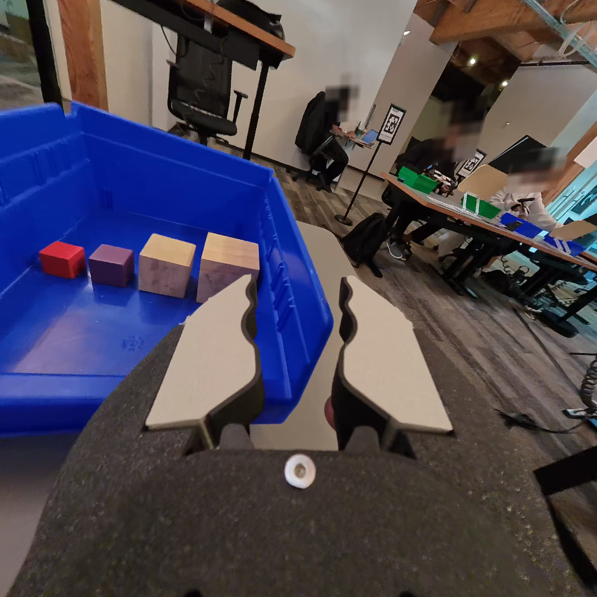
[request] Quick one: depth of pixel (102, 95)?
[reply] Approx. 1.95 m.
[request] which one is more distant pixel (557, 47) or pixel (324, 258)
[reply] Pixel (557, 47).
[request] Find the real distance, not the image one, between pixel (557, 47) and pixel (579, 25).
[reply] Approx. 1.73 m.
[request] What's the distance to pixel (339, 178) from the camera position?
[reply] Approx. 4.25 m.
